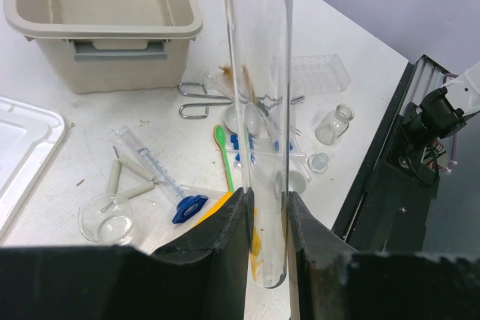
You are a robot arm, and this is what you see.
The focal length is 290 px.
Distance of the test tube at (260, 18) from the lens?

73 mm

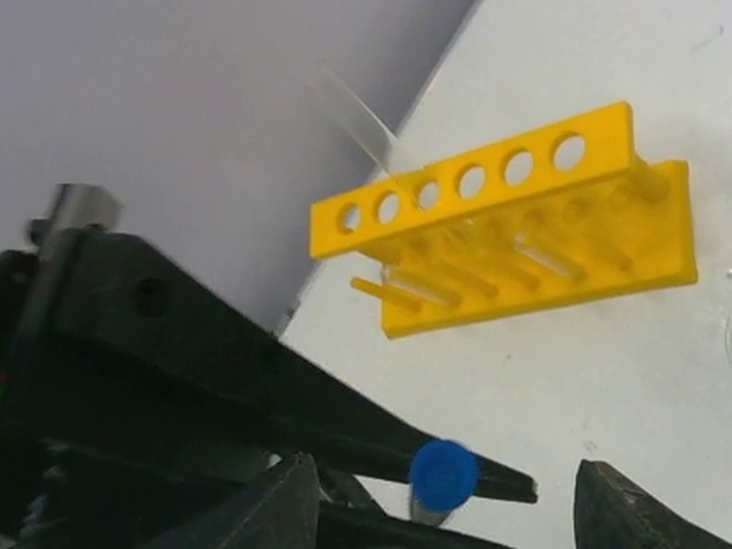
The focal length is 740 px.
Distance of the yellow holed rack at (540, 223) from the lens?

435 mm

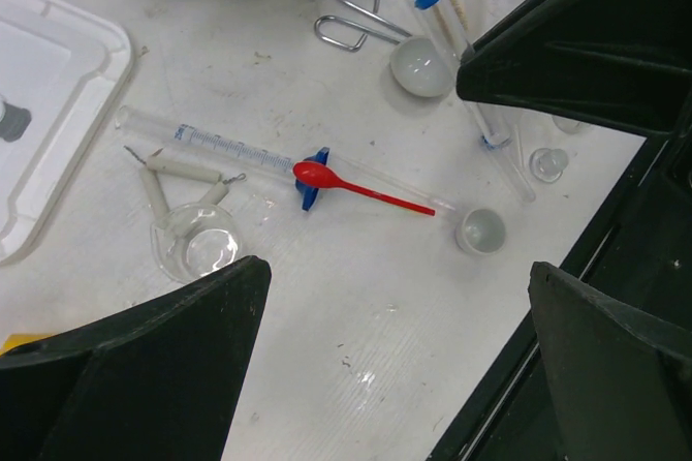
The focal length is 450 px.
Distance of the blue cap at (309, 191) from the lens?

359 mm

